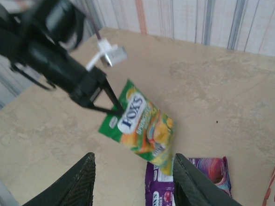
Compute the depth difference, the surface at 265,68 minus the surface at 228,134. The gap is 10 cm.
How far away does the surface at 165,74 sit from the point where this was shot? It's roughly 59 cm from the lens.
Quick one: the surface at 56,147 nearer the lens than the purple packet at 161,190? No.
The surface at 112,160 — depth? Approximately 44 cm.
